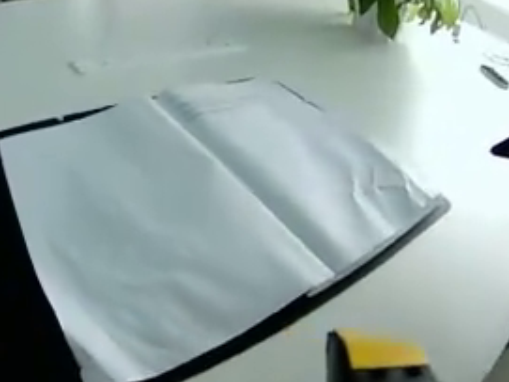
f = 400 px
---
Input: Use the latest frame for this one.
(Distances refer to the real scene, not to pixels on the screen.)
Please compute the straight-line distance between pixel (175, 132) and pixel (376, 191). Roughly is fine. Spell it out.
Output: twenty-one centimetres
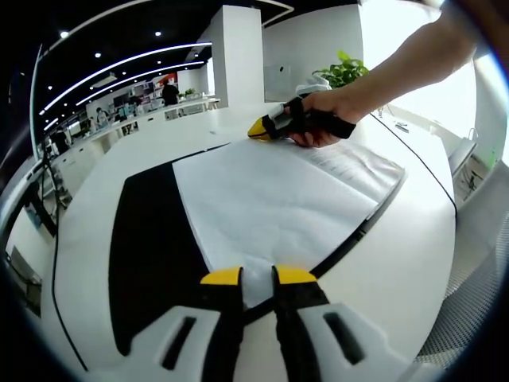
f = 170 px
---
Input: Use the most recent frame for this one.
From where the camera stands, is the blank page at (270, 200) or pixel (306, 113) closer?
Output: the blank page at (270, 200)
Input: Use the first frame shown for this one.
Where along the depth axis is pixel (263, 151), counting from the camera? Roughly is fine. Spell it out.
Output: thirty-nine centimetres
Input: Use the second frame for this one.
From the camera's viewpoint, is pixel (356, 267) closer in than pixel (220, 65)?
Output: yes
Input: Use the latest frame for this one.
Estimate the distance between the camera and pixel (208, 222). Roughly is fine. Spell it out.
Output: seventeen centimetres
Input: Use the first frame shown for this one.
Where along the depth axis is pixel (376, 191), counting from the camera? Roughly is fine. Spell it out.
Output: thirty-seven centimetres
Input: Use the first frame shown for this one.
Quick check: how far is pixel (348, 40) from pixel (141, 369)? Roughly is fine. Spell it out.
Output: eighty-two centimetres
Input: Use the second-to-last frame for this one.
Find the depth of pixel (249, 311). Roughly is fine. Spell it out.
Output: twenty-five centimetres
